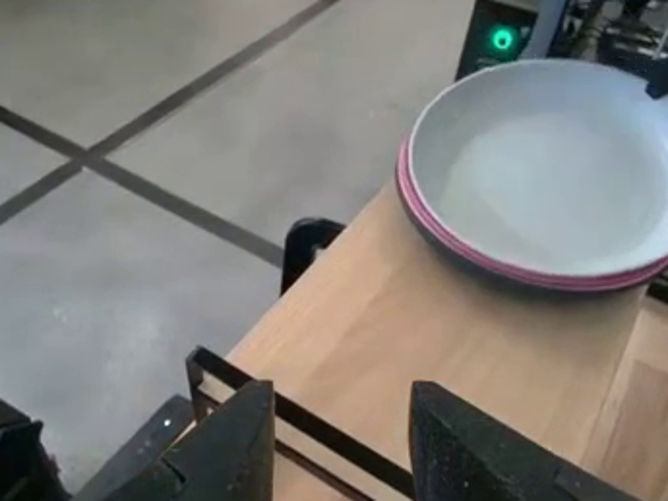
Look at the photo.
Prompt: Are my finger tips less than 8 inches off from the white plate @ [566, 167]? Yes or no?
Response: no

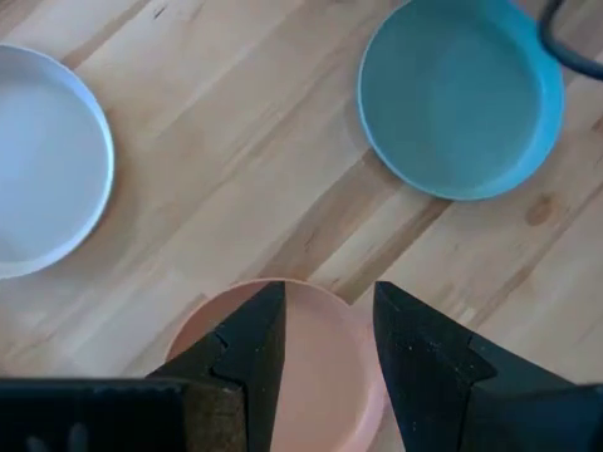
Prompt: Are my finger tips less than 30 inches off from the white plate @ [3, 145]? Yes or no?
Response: yes

